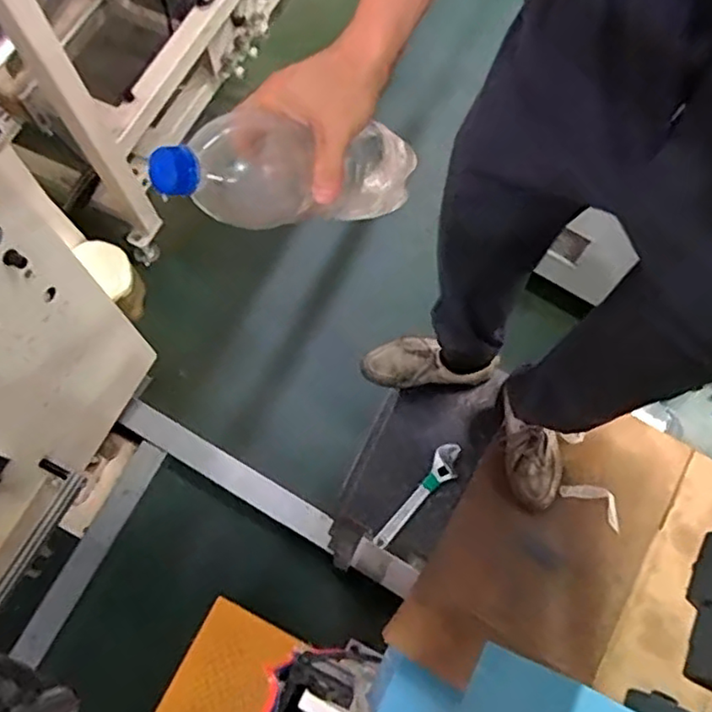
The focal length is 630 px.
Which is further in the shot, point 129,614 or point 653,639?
point 129,614

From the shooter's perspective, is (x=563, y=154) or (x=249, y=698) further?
(x=249, y=698)

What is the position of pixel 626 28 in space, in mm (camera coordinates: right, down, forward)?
(231, -280, 541)

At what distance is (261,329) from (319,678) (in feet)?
5.212

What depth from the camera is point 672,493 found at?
4.044 feet

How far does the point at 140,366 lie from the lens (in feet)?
7.736

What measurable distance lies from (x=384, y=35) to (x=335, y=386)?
81.74 inches

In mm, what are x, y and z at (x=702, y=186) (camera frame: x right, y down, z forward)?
(298, -146, 545)

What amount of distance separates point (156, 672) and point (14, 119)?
74.74 inches

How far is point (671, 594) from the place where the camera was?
1.168 meters

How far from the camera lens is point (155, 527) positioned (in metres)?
2.302

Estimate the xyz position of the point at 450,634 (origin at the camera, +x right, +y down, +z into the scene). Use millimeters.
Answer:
(173, 514, 1167)

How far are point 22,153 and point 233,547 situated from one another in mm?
1569

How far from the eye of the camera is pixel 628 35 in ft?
1.781

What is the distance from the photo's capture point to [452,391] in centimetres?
129.7

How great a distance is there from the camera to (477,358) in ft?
3.836

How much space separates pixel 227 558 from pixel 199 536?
0.132m

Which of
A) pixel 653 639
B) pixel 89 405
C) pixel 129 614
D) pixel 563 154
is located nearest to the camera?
pixel 563 154

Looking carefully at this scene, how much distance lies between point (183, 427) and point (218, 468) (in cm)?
21.0

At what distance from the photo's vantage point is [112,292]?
95.18 inches

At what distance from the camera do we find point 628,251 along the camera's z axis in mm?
1899

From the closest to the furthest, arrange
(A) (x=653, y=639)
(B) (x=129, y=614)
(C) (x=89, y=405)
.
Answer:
(A) (x=653, y=639) < (C) (x=89, y=405) < (B) (x=129, y=614)

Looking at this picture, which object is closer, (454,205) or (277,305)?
(454,205)
